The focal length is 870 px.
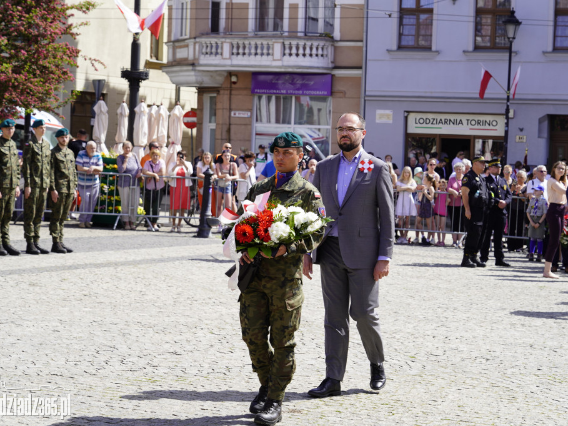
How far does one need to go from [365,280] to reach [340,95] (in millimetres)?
24276

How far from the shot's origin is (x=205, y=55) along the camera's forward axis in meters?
30.7

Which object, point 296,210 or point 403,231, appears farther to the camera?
point 403,231

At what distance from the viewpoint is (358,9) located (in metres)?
29.8

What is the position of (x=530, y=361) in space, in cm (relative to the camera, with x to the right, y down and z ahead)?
(212, 128, 746)

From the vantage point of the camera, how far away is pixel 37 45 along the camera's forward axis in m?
20.6

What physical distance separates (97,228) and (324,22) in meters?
14.3

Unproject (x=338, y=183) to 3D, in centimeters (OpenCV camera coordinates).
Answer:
(41, -22, 659)

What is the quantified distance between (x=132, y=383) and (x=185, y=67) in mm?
26127

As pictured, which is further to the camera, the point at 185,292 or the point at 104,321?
the point at 185,292

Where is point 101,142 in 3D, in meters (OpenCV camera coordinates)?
(-5.58, -2.17, 26.64)

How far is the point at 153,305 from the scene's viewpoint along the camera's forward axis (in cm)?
955

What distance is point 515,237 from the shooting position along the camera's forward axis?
61.1 ft

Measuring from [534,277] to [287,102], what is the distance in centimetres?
1753

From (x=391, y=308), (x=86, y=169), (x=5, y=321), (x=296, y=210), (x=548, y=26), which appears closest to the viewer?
(x=296, y=210)

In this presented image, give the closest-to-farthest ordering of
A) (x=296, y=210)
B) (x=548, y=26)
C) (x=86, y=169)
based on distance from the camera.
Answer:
(x=296, y=210), (x=86, y=169), (x=548, y=26)

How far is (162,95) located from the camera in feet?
133

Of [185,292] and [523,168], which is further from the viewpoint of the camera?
[523,168]

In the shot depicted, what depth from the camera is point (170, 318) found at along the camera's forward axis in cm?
879

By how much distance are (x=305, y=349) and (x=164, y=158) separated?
16.1m

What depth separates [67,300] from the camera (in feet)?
31.5

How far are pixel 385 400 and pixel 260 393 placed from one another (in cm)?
95

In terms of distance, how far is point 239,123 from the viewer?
31.1 metres
